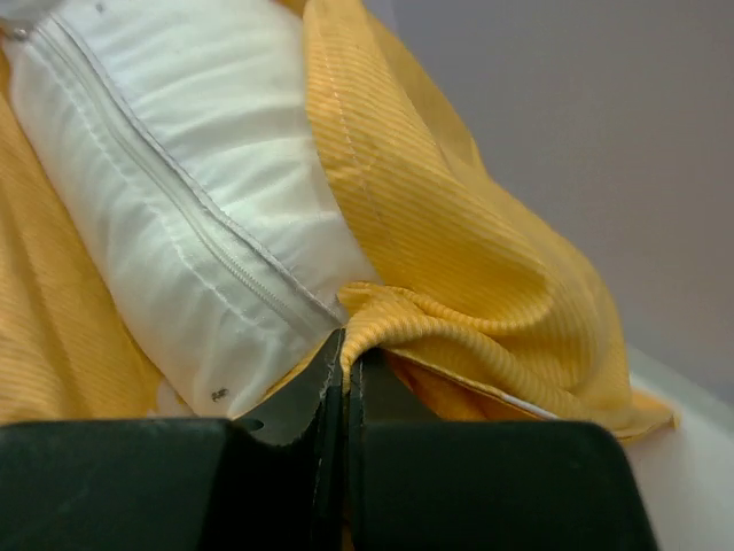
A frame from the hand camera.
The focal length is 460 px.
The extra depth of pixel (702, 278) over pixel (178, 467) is 460mm.
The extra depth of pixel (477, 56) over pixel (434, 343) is 525mm.
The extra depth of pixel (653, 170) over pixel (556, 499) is 455mm.
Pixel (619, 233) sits 562mm from the camera.
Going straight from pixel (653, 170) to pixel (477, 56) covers 299mm.
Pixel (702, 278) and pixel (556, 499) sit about 581mm from each other.
